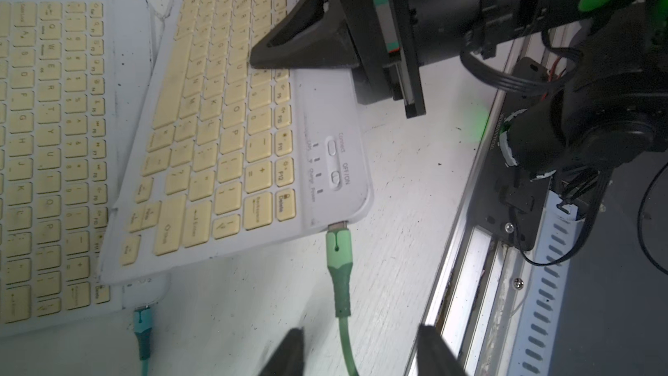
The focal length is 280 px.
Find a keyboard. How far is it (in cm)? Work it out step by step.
Location: (47, 170)
Edge pixels: (41, 0), (48, 325)
Apparent size = sqrt((48 - 41)^2 + (325 - 0)^2) = 325 px
Real size ≈ 23.8 cm
Distance = focal length * real size / apparent size = 280 * 23.8 / 325 = 20.5 cm
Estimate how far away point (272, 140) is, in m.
0.14
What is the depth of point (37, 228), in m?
0.19
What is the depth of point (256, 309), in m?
0.22
